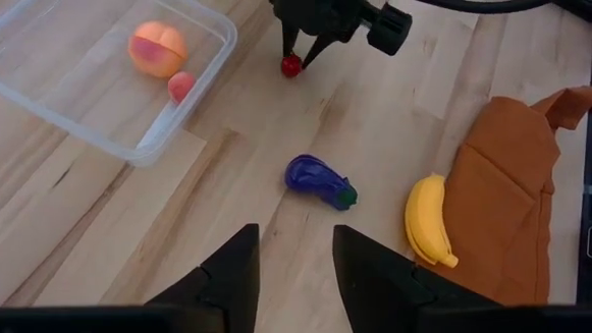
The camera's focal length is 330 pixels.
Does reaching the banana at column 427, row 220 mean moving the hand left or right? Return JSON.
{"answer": "right"}

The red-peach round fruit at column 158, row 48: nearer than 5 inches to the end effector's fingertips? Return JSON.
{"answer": false}

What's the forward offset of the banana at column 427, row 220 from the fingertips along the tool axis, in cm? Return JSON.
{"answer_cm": 19.3}

